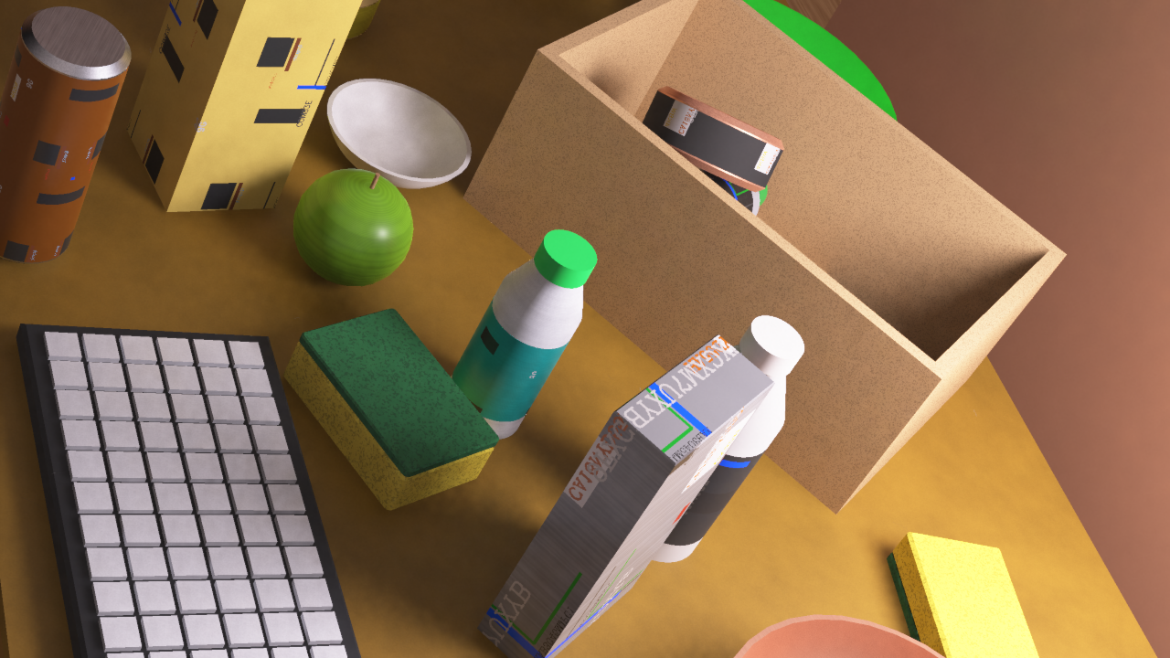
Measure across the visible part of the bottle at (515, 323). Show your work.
True size ≈ 4.5 cm
Edges: (488, 308), (562, 350)
Apparent size = √((562 - 488)² + (350 - 308)²) = 85 px
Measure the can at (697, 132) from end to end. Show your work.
True size ≈ 8.3 cm
Edges: (648, 109), (773, 169)
Apparent size = √((773 - 648)² + (169 - 109)²) = 139 px
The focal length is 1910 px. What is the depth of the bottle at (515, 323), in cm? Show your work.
Distance = focal length · true size / apparent size = 1910 · 4.5 / 85 = 101.1 cm
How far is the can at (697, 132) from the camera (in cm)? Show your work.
Distance = focal length · true size / apparent size = 1910 · 8.3 / 139 = 114.1 cm
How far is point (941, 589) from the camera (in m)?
1.074
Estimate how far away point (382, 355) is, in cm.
100.7
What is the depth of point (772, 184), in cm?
128.8
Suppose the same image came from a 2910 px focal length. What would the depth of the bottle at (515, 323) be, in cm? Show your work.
Distance = focal length · true size / apparent size = 2910 · 4.5 / 85 = 154.1 cm
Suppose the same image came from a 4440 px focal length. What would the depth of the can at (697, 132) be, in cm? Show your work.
Distance = focal length · true size / apparent size = 4440 · 8.3 / 139 = 265.1 cm
